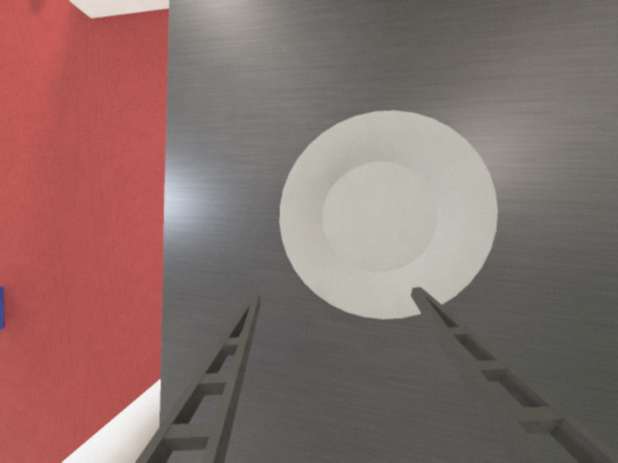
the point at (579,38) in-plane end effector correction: right by 0.192 m; up by 0.120 m
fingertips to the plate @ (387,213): 0.118 m
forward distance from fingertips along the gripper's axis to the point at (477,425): 0.018 m
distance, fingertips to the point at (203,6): 0.298 m
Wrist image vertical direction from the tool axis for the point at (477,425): down
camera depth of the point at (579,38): 0.155 m
